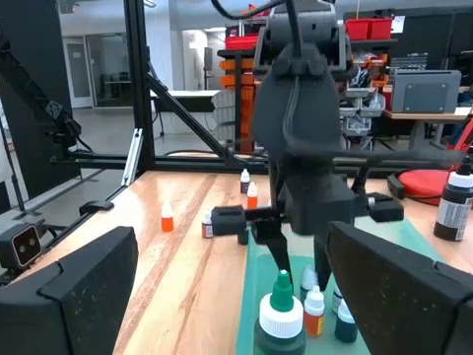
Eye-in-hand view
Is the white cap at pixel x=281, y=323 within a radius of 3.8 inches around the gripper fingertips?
No
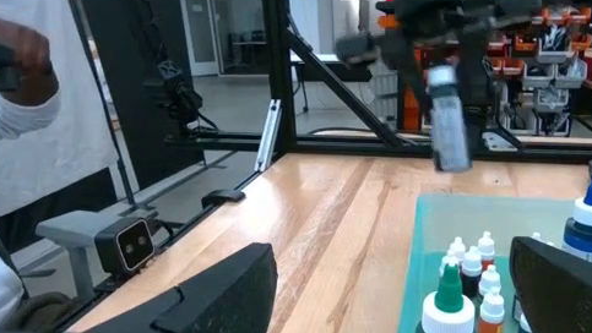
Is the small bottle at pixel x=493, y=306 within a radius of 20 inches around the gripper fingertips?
Yes
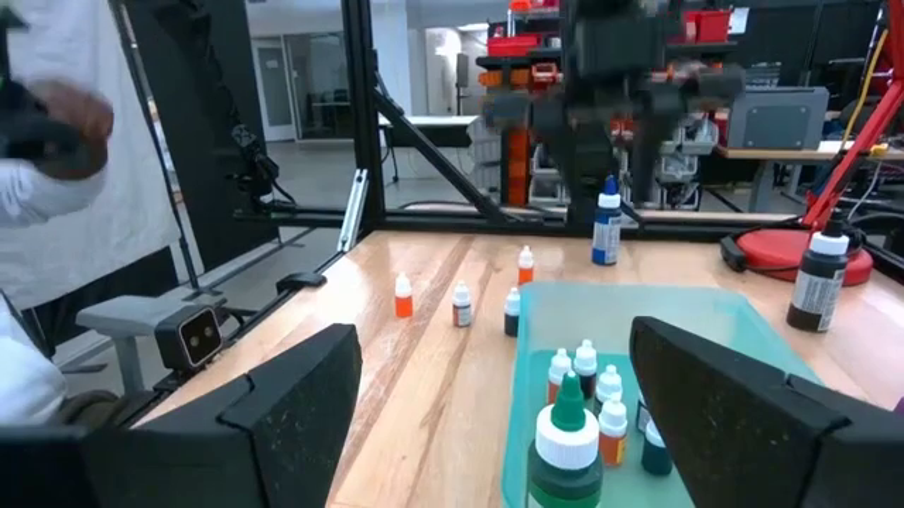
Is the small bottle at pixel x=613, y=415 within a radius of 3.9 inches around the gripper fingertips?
No
